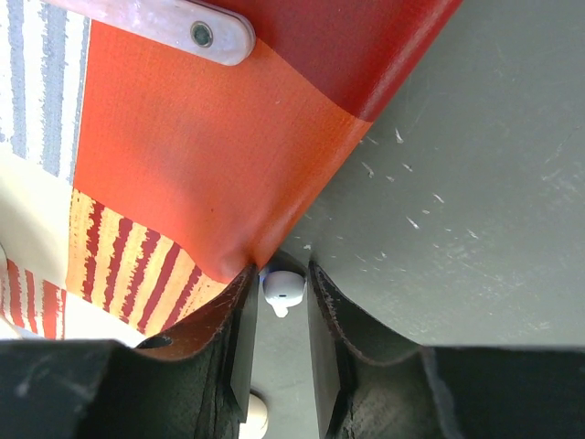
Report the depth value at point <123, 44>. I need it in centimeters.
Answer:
Roughly 10.2 cm.
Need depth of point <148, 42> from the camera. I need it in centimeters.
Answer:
About 10.0 cm from the camera.
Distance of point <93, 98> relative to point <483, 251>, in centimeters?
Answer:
Approximately 14.1 cm.
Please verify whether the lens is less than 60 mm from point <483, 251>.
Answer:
no
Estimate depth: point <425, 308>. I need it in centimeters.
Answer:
Around 14.8 cm.
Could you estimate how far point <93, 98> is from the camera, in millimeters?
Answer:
Depth: 117 mm.
